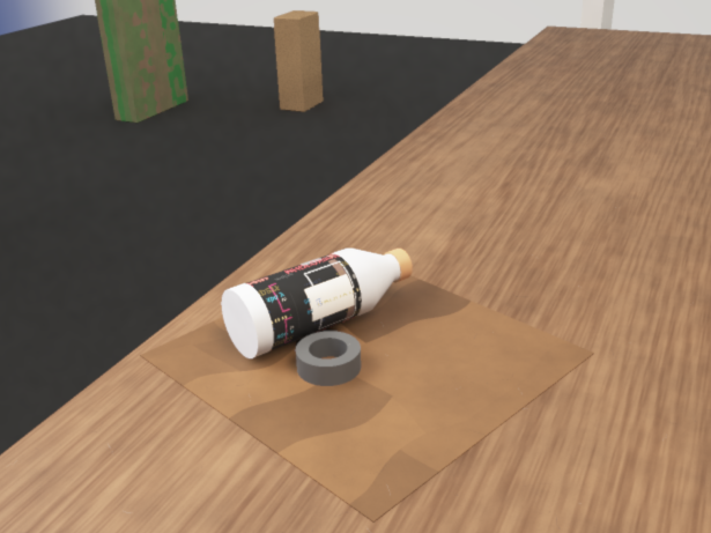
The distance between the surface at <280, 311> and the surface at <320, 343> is 4.5cm.
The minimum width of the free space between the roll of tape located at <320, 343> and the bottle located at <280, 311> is 0.7cm.
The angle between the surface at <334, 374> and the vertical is 0°.
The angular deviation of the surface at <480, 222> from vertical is 90°.
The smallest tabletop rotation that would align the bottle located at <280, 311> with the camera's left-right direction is 36°.
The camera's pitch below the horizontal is 27°.
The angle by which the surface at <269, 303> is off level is 43°.
